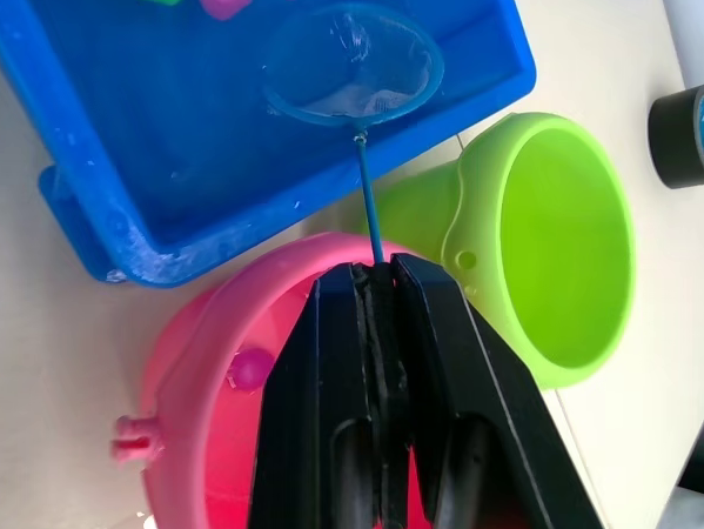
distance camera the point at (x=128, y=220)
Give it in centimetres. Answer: 12.1 cm or so.
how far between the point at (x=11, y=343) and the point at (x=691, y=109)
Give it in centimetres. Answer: 59.0 cm or so.
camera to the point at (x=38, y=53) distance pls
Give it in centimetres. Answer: It's about 10.5 cm away.
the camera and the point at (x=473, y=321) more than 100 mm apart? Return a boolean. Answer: False
